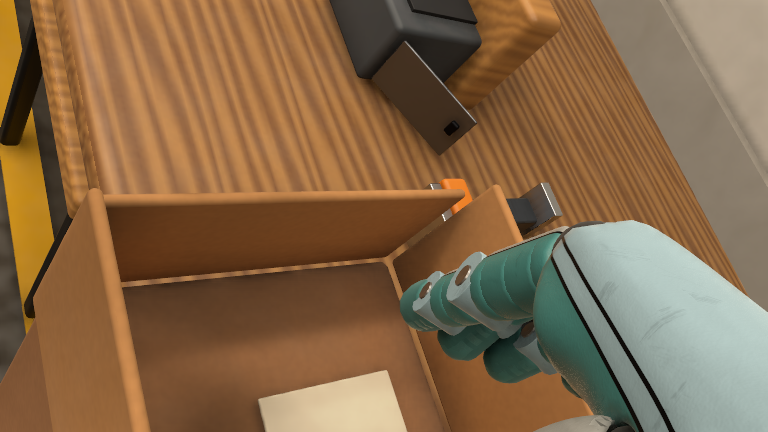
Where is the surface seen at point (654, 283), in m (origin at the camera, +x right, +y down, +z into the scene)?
(0.043, 0.011, 0.110)

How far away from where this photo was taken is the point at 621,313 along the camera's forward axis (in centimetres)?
10.7

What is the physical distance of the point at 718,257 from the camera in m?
1.180

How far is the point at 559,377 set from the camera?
0.367 meters

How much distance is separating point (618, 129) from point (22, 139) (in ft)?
3.743

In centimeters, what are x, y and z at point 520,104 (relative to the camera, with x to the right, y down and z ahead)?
(21.0, -17.2, 105.5)

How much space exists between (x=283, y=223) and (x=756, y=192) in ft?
8.494

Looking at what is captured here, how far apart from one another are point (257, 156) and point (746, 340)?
0.653 metres

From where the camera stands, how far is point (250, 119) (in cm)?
73.5

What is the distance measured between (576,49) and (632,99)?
0.146m

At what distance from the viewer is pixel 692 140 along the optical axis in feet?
8.853

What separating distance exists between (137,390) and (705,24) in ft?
9.617

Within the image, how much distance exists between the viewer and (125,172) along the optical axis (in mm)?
621

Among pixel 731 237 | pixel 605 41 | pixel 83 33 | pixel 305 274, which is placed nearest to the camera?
pixel 305 274

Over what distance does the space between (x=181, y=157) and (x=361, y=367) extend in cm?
33.8

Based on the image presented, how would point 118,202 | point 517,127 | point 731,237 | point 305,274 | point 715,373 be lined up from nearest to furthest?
point 715,373, point 118,202, point 305,274, point 517,127, point 731,237

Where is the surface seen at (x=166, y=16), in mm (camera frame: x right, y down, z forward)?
(-234, -215, 737)

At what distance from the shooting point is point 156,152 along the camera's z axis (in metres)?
0.650

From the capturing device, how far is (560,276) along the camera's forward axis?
12.8 cm

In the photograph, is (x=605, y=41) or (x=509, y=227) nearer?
(x=509, y=227)

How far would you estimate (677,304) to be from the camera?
4.06 inches

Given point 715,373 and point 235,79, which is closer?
point 715,373

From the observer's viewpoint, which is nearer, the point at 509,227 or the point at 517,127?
the point at 509,227
